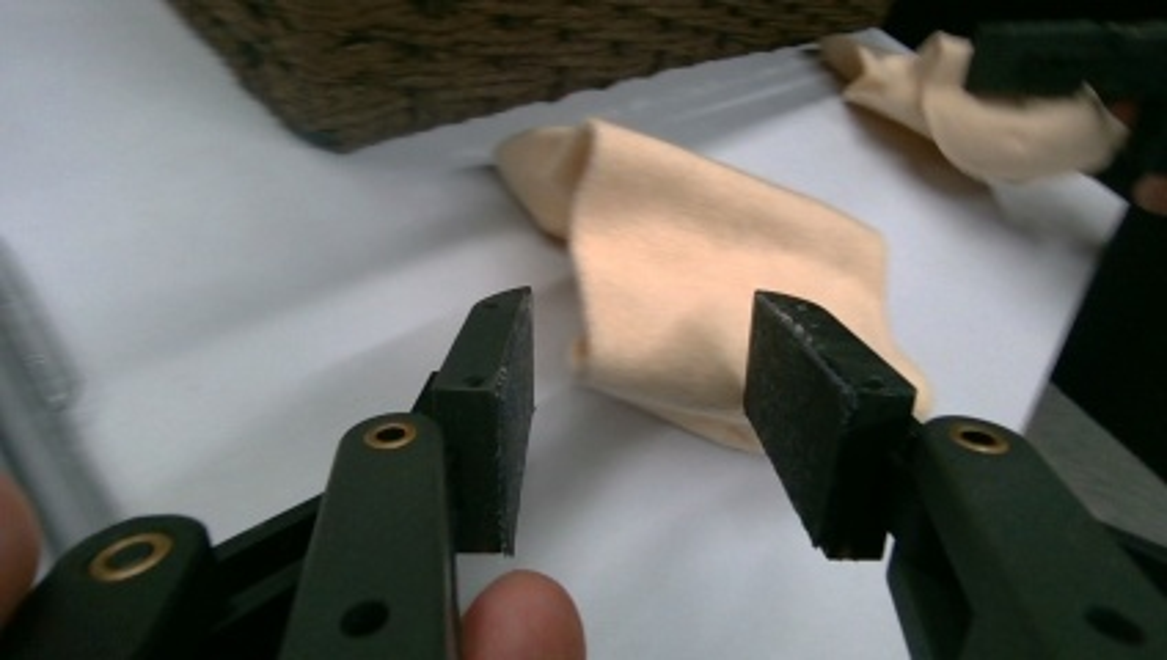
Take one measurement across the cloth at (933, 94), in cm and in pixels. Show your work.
Real span ≈ 13.8 cm
Edge pixels: (820, 49), (1106, 163)
Apparent span = √((1106 − 820)² + (163 − 49)²) = 308 px
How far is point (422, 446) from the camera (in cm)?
6.7
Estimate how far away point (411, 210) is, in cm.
14.9
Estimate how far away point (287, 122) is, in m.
0.147
